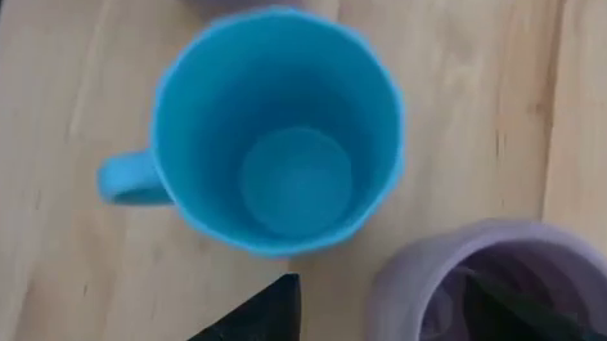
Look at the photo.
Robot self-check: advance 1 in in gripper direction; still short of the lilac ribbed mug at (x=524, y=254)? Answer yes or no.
yes
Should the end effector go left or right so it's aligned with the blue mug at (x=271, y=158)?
left
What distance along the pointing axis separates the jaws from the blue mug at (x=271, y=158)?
13.7 cm
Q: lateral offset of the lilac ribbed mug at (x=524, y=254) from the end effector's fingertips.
right: 5.4 cm
